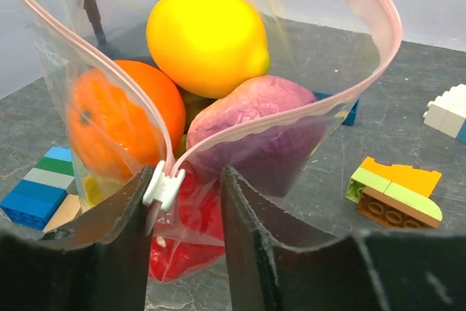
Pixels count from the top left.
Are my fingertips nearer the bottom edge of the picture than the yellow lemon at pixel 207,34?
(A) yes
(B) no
A
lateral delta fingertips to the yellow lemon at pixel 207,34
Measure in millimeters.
11 mm right.
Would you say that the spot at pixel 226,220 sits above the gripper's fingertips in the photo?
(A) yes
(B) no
B
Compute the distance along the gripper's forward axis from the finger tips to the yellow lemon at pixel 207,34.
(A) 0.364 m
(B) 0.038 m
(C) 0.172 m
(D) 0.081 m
D
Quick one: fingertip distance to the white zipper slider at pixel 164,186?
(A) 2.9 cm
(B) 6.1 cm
A
